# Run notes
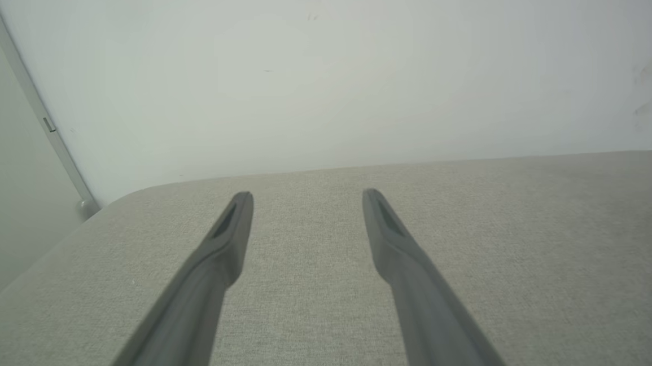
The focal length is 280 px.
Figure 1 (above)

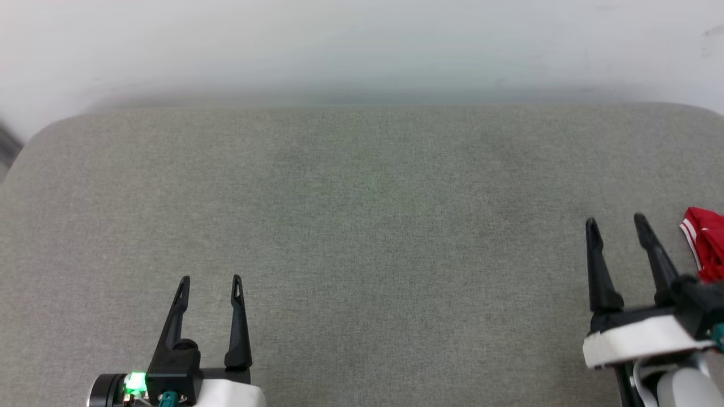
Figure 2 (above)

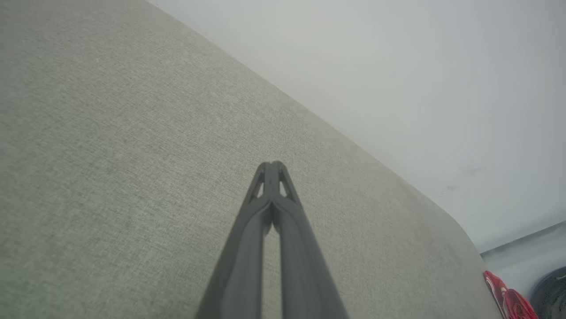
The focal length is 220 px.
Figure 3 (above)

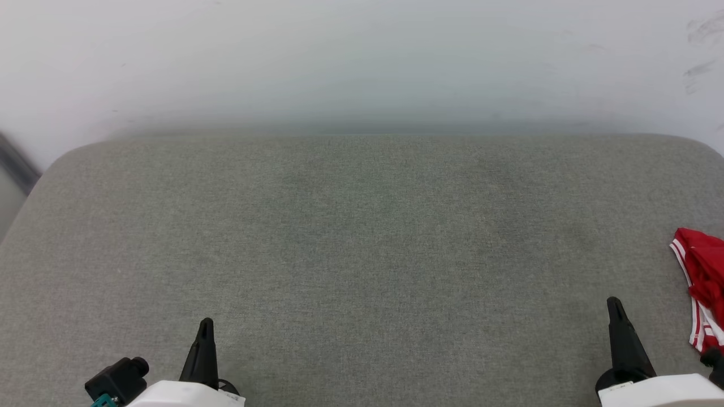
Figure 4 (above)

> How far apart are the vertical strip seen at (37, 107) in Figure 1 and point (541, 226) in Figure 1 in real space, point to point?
101.1 cm
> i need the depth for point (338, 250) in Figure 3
24.3 cm
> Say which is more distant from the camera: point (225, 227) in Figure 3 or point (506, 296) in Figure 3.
point (506, 296) in Figure 3
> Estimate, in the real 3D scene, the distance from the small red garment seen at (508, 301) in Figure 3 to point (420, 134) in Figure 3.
45.8 cm
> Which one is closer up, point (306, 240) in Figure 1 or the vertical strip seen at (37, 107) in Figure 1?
point (306, 240) in Figure 1
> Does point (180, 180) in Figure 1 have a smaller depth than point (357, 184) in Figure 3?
no
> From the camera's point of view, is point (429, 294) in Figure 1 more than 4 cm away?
yes
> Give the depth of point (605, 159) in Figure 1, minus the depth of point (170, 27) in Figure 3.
7.8 cm
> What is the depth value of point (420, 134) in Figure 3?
68.2 cm
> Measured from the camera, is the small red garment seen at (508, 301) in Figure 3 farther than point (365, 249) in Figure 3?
yes
